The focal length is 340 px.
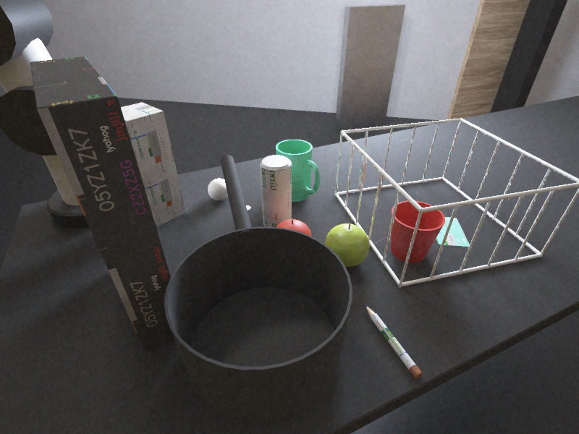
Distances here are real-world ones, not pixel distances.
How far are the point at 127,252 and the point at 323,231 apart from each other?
36.4 cm

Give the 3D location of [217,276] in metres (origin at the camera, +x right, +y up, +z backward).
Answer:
(-0.098, -0.082, -0.458)

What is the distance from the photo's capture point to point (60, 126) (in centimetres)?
25.4

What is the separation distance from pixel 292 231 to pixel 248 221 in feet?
0.207

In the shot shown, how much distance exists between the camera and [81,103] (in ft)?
0.833

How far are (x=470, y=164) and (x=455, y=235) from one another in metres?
0.320

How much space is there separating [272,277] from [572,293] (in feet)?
1.480

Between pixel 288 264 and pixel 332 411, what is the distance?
0.188m

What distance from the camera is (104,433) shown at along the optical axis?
35.0cm

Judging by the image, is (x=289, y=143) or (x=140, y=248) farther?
(x=289, y=143)

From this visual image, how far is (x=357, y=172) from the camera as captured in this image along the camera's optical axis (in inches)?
31.79

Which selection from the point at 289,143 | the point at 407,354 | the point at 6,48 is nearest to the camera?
the point at 407,354

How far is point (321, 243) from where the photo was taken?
1.377 ft

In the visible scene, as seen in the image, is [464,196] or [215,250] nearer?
[215,250]

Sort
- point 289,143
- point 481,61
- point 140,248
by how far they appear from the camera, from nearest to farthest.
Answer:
point 140,248 → point 289,143 → point 481,61

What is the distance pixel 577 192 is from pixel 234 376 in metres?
0.540

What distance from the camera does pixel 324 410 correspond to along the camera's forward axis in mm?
369

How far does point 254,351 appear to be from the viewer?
421mm

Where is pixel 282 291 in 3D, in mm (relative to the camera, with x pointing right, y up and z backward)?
(-10, -111, -501)

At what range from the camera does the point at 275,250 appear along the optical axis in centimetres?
46.6

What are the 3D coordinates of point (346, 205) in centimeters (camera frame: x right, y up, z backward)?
(11.4, 2.4, -67.4)

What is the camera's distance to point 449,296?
0.499 meters
